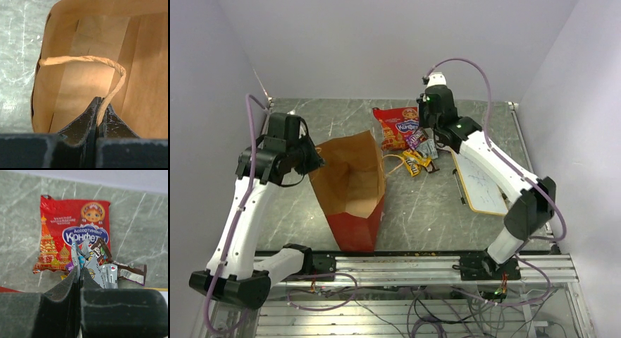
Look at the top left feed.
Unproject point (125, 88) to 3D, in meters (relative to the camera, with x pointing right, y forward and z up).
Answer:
(0.077, 0.354, -0.008)

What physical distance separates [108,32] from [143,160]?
14.87 inches

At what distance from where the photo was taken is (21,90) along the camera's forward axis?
38.9cm

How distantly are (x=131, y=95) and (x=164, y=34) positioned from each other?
121mm

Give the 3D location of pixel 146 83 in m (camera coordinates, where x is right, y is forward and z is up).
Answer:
(0.107, 0.317, 0.001)

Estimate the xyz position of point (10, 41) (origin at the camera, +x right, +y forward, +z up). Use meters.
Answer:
(-0.131, 0.360, 0.076)

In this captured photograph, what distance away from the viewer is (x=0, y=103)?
1.261ft

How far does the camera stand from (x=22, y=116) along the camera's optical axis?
40.4 centimetres

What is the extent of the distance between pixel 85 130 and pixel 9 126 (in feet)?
1.150

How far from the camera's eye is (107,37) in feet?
1.279

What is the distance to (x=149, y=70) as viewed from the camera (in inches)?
12.45

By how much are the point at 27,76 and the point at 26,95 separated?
0.127 feet

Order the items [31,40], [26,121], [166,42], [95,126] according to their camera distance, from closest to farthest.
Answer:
1. [95,126]
2. [166,42]
3. [31,40]
4. [26,121]

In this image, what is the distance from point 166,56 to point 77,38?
176mm

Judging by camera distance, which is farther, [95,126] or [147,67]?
[147,67]

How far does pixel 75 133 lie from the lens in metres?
0.085

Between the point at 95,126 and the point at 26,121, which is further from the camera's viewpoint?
the point at 26,121

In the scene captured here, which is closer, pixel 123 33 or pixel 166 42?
pixel 166 42

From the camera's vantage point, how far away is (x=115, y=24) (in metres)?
0.382

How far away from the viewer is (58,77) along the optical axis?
38.3cm

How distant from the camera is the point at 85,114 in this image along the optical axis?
0.112m

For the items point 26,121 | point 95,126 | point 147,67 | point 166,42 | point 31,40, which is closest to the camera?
point 95,126
